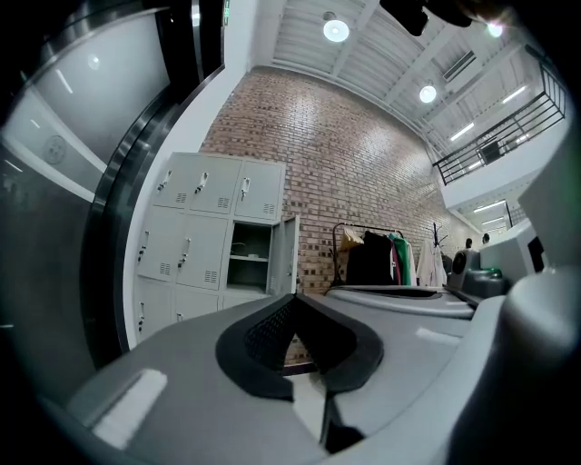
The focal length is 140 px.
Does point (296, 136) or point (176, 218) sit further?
point (296, 136)

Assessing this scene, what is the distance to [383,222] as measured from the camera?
1.655 meters

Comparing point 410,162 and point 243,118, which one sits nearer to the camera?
point 243,118

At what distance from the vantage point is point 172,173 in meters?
0.729

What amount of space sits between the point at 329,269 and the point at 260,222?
878 millimetres

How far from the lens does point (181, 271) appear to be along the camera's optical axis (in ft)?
2.104

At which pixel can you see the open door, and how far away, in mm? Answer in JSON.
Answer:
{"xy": [288, 257], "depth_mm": 636}

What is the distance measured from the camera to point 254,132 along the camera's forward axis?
1.445 m

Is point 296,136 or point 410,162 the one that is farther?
point 410,162

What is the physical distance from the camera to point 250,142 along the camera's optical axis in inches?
55.11

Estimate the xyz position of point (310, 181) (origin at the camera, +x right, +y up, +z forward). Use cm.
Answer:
(21.3, 55.7, 147.9)

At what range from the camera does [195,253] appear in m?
0.687

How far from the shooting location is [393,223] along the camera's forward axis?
1710mm

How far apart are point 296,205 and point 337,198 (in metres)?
0.519

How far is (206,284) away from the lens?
2.190 feet

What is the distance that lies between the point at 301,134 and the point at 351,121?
132.3 centimetres

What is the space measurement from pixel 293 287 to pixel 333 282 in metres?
0.669

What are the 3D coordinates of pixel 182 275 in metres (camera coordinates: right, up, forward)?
(-0.613, -0.255, 0.639)
